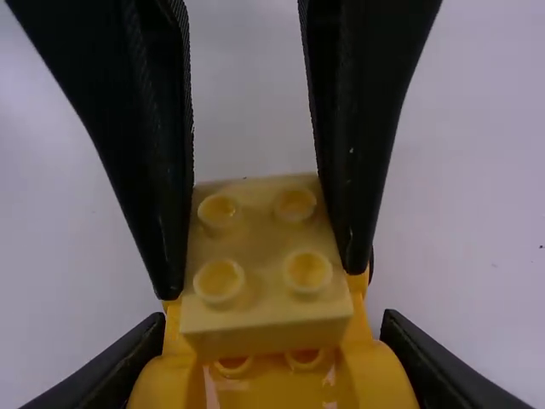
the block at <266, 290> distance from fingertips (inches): 1
